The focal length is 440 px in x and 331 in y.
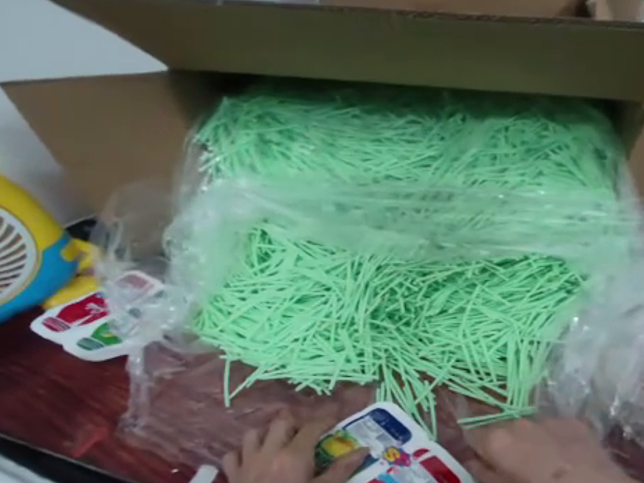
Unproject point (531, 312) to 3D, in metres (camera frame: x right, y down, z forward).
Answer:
(0.226, 0.100, 0.432)

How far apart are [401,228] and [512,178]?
0.157m

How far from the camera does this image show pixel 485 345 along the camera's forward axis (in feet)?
1.408

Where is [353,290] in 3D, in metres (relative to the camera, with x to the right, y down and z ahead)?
(0.035, 0.069, 0.466)

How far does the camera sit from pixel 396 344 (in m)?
0.448

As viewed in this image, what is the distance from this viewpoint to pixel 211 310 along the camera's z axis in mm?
520

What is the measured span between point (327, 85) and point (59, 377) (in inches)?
21.29

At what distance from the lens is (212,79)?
57.5cm

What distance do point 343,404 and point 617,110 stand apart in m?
0.549

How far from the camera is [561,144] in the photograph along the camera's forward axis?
506mm

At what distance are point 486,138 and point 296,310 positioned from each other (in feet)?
1.146

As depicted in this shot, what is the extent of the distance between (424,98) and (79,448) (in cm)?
62.2

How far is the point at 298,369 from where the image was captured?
44.0 cm

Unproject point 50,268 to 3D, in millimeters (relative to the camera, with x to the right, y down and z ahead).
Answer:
(-298, 47, 581)

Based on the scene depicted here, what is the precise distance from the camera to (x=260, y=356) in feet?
1.499

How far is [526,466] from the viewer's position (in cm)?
22.9

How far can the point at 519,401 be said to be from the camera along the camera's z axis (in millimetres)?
378
